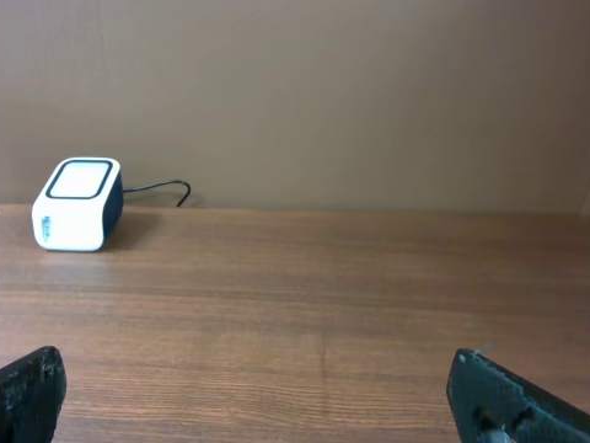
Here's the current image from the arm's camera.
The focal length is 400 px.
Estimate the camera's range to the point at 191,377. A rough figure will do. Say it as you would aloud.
Thirty-two centimetres.
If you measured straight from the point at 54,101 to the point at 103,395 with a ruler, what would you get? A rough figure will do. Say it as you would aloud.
Forty-five centimetres.
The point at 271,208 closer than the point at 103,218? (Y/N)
N.
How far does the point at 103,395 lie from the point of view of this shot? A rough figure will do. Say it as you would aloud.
Twenty-nine centimetres.
